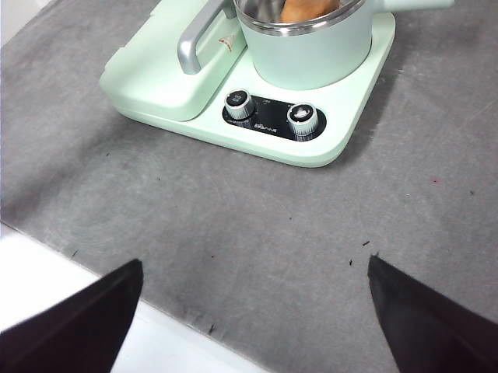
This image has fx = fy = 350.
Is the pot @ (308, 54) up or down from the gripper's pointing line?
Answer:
up
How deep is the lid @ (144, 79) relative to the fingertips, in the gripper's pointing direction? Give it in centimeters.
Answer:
38.7
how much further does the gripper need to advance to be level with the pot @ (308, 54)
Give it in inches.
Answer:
12.1
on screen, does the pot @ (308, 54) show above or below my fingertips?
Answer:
above
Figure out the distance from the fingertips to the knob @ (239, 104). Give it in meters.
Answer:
0.324
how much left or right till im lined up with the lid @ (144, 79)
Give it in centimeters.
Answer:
14.8 to the left
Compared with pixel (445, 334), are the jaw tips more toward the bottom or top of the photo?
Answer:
top
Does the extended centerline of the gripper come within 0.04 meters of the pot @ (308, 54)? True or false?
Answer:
false
